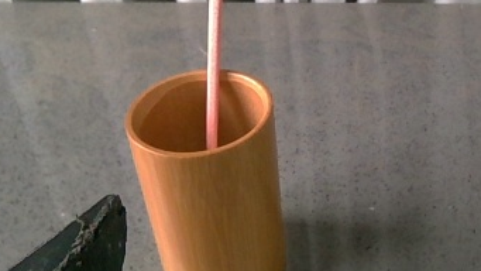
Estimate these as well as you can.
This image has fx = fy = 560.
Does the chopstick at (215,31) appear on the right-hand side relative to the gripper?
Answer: no
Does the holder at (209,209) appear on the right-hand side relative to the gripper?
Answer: no
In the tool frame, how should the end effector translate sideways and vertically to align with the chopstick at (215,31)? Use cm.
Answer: Shift 6.6 cm to the left and 7.0 cm down.
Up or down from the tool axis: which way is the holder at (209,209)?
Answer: For pointing at the holder at (209,209), the required vertical shift in the end effector's frame is down.
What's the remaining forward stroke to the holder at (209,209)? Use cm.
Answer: That'd be 14.7 cm.
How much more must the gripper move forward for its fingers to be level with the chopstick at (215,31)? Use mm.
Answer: 229 mm.
